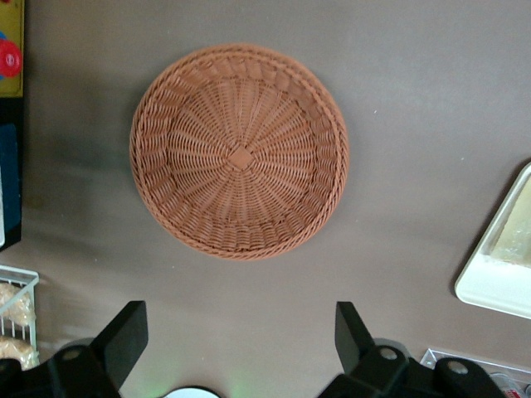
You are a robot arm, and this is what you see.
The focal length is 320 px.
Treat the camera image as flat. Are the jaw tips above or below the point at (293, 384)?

above

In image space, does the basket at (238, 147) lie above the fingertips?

yes

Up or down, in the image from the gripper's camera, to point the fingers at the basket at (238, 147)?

up

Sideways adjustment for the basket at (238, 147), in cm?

2.8 centimeters left

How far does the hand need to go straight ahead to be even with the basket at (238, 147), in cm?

31.5 centimeters

